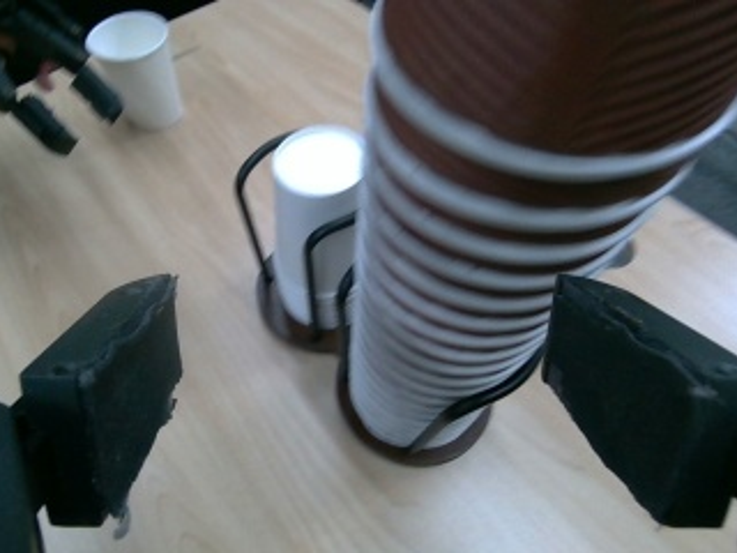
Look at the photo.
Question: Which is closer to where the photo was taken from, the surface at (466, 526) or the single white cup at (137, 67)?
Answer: the surface at (466, 526)

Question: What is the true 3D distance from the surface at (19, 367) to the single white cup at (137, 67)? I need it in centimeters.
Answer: Looks like 27.4 cm.

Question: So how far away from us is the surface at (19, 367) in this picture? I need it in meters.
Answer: Depth: 0.356 m.

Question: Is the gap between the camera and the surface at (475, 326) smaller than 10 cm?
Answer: No.

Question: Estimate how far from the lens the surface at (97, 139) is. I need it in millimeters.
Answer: Its depth is about 491 mm.

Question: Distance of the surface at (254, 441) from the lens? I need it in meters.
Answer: Depth: 0.335 m.

